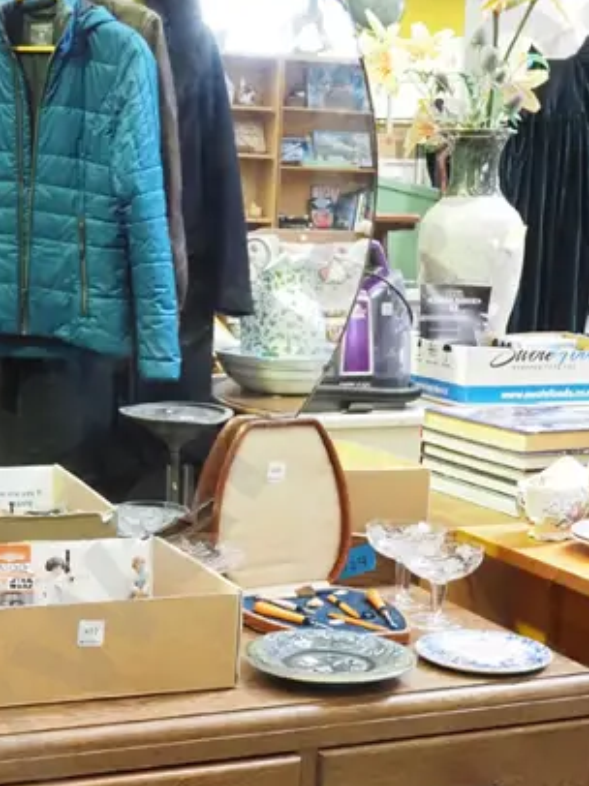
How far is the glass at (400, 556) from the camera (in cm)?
173.3
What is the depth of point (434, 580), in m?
1.608
